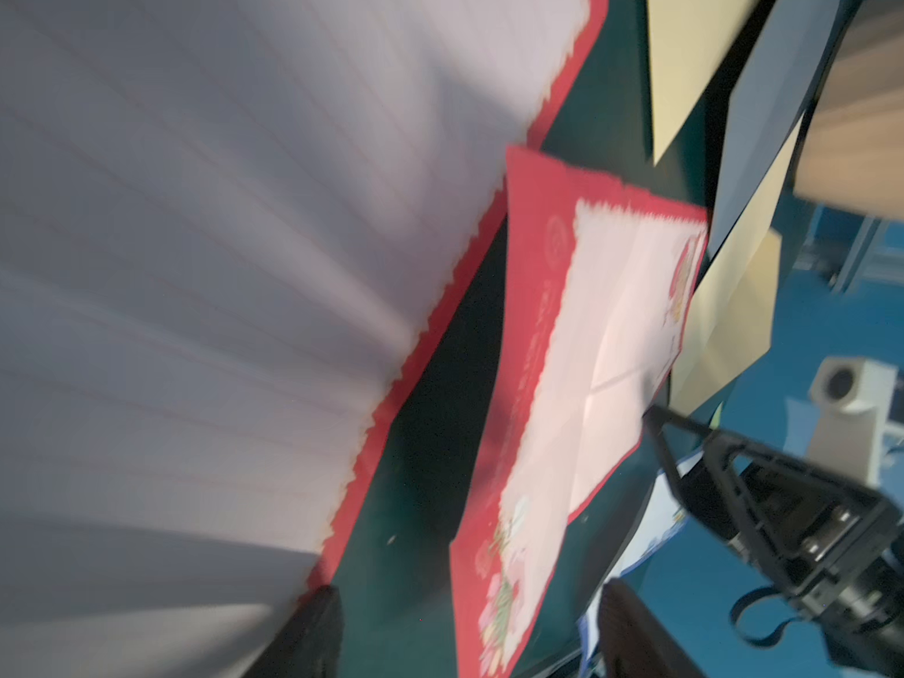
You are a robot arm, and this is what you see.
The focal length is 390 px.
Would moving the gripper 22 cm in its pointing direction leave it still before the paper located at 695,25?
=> No.
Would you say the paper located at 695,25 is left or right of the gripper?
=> right
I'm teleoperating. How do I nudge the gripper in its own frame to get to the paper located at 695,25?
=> Right: 8.2 cm, up: 12.8 cm, forward: 11.7 cm.
